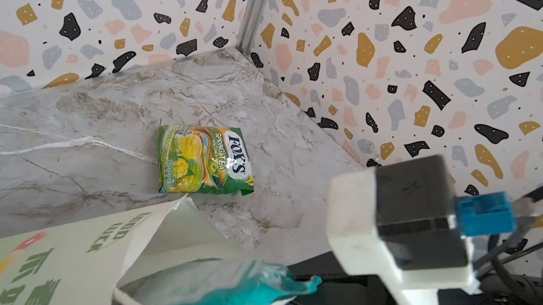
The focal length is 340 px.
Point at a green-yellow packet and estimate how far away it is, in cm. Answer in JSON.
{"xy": [204, 160], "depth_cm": 51.2}
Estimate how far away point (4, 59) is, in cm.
50.2
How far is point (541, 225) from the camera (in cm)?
59.3
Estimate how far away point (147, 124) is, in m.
0.570
